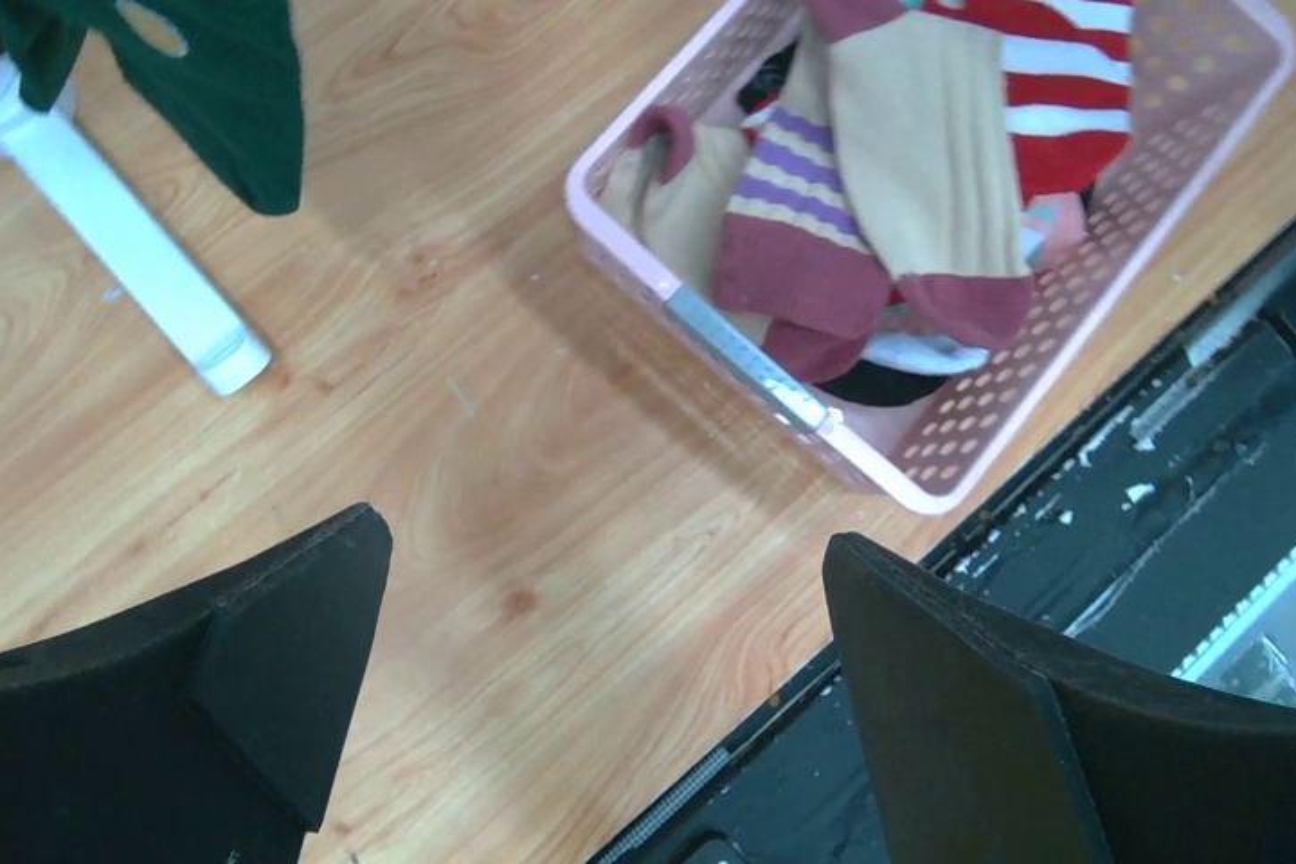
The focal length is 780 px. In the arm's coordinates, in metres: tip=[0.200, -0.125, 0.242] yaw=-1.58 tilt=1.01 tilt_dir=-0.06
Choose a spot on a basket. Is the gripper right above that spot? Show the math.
Basket: at (1215, 49)
Going straight down, the gripper lands at: (561, 539)
Offset right in the picture ~ 0.309 m
Offset up in the picture ~ 0.241 m
Picture right, in the arm's axes = (cos(yaw), sin(yaw)) = (cos(-1.58), sin(-1.58)) = (-0.009, -1.000)
Picture up, in the arm's axes = (-sin(yaw), cos(yaw)) = (1.000, -0.009)
Move = offset right * picture right + offset up * picture up = 0.309 * (-0.009, -1.000) + 0.241 * (1.000, -0.009) = (0.238, -0.311) m
Target = tip + move = (0.200, -0.125) + (0.238, -0.311) = (0.438, -0.436) m
Length of the move = sqrt(0.238**2 + (-0.311)**2) = 0.392 m
Lined up (within 0.02 m)? 0.392 >= 0.02, so no
